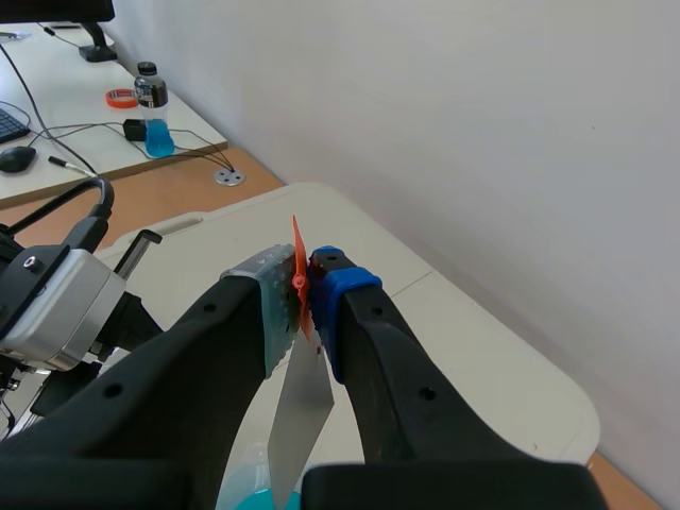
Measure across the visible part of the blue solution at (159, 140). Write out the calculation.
Actual span ≈ 9.1 cm
Edges: (159, 119), (159, 156)
Span in the image = 156 - 119 = 37 px
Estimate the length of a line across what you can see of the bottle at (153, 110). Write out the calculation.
Actual span ≈ 22.2 cm
Edges: (147, 62), (159, 156)
Span in the image = √((159 - 147)² + (156 - 62)²) = 95 px
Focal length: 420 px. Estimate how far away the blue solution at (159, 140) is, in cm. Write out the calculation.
Depth = focal length · actual span / span in the image = 420 · 9.1 / 37 = 103.3 cm
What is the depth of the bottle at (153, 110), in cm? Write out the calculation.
Depth = focal length · actual span / span in the image = 420 · 22.2 / 95 = 98.1 cm
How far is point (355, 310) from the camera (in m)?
0.091
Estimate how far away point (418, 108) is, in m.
0.678
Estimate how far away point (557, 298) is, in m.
0.626
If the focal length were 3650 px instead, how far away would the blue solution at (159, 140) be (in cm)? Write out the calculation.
Depth = focal length · actual span / span in the image = 3650 · 9.1 / 37 = 897.7 cm
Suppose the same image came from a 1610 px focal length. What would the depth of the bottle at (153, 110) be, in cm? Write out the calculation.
Depth = focal length · actual span / span in the image = 1610 · 22.2 / 95 = 376.2 cm
